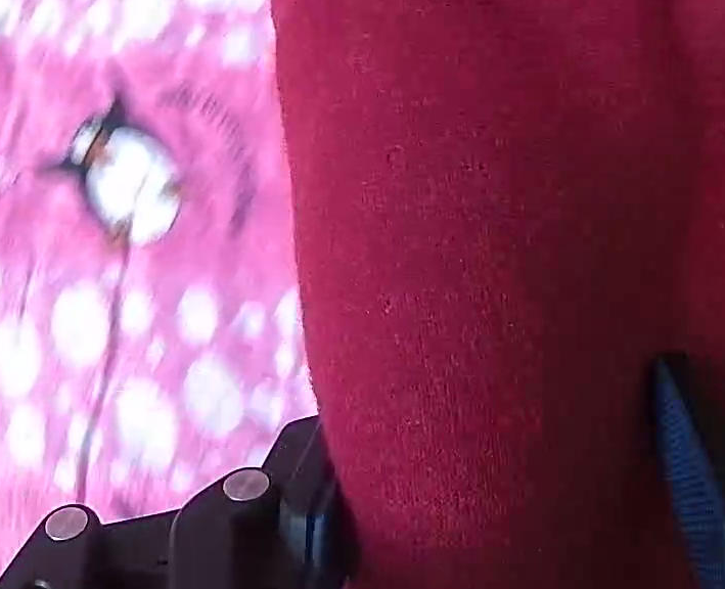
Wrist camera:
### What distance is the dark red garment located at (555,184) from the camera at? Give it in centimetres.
Looks like 9.6 cm.

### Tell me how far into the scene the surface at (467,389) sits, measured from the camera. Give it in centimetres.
I'd estimate 8.8 cm.

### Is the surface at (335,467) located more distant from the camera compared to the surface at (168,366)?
No

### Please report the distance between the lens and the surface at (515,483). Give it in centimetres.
Looks like 8.7 cm.

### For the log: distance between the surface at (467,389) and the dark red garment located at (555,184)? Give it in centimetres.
Close to 3.6 cm.

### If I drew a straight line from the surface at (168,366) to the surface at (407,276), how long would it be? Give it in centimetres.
Just about 11.5 cm.

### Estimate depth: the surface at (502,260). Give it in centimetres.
Its depth is about 9.2 cm.

